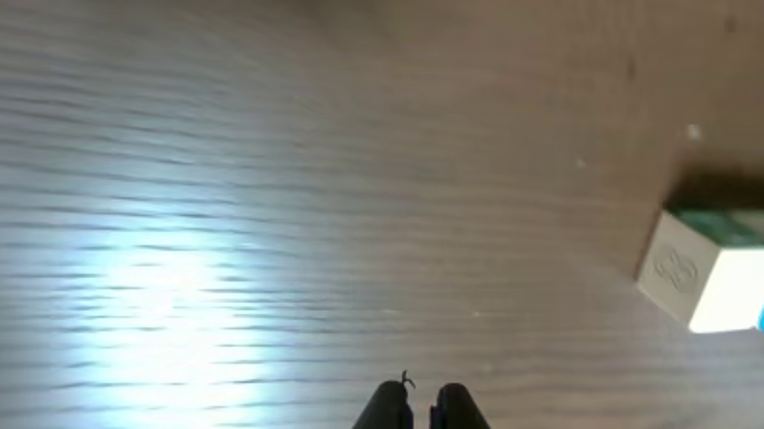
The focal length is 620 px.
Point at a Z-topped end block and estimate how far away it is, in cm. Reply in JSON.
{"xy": [747, 269], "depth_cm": 19.7}
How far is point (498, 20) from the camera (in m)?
0.16
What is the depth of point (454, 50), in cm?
16.1
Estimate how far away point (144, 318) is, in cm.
15.8
